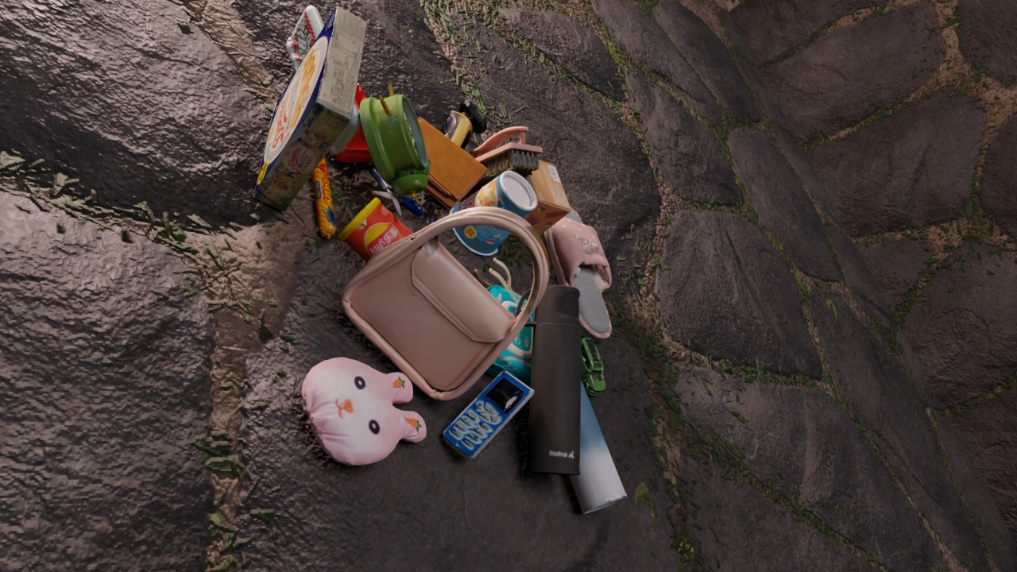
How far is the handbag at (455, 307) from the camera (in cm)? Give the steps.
Edge pixels: (387, 357), (525, 219)
Actual size across the view ≈ 22.5 cm
Apparent size = √((525 - 387)² + (357 - 219)²) = 195 px
Focal length ≈ 730 px
Depth = focal length · actual size / apparent size = 730 · 22.5 / 195 = 84.2 cm
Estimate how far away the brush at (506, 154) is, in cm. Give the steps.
Edge pixels: (482, 175), (543, 150)
Actual size across the view ≈ 10.2 cm
Apparent size = √((543 - 482)² + (175 - 150)²) = 66 px
Depth = focal length · actual size / apparent size = 730 · 10.2 / 66 = 112.8 cm
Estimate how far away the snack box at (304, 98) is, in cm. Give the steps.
Edge pixels: (364, 20), (261, 202)
Actual size across the view ≈ 25.0 cm
Apparent size = √((364 - 261)² + (202 - 20)²) = 209 px
Depth = focal length · actual size / apparent size = 730 · 25.0 / 209 = 87.3 cm
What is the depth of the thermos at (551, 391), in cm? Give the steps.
Edge pixels: (557, 285), (553, 474)
Actual size across the view ≈ 24.8 cm
Apparent size = √((557 - 553)² + (474 - 285)²) = 189 px
Depth = focal length · actual size / apparent size = 730 · 24.8 / 189 = 95.8 cm
